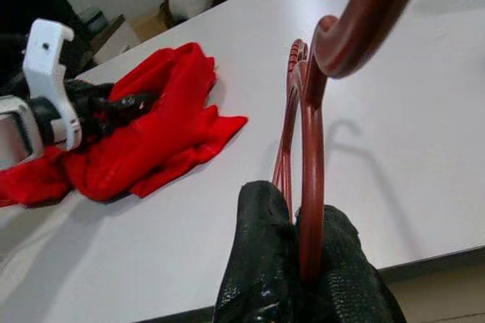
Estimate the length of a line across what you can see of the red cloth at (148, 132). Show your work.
Actual span ≈ 19.3 cm
Edges: (78, 189), (215, 79)
Span in pixels = √((215 - 78)² + (189 - 79)²) = 176 px
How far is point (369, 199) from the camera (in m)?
0.196
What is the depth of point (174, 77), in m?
0.348
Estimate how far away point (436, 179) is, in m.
0.185
